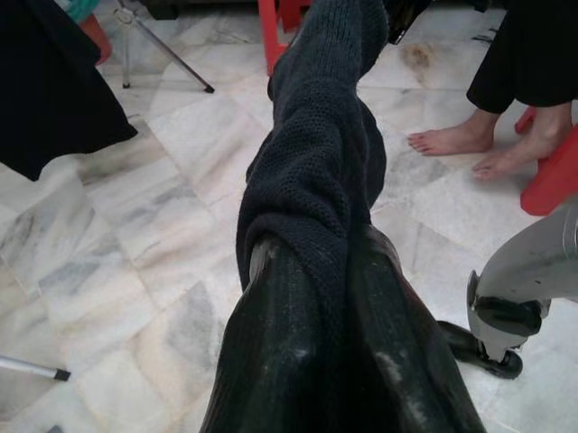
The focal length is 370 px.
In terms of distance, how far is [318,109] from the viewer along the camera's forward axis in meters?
0.094

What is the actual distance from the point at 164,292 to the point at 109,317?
0.532ft

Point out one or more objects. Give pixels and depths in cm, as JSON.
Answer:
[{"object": "black fabric", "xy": [317, 162], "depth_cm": 8.2}]

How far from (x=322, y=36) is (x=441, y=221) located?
3.187 feet

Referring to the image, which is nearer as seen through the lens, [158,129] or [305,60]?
[305,60]

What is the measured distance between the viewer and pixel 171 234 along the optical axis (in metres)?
1.094

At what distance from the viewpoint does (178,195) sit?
117.1 cm

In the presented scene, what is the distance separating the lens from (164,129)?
1342 mm

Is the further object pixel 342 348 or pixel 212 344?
pixel 212 344

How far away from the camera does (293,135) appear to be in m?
0.089

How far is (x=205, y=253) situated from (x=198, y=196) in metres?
0.211

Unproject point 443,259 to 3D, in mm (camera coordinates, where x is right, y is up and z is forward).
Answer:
(397, -118, 945)

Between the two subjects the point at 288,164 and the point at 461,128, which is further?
the point at 461,128

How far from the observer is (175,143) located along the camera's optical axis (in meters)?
1.294

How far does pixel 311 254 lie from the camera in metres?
0.066

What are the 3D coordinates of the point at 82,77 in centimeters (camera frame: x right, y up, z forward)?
(-56.4, 37.0, 97.7)

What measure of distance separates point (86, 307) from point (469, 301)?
0.977 metres

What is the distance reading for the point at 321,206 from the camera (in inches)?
2.94
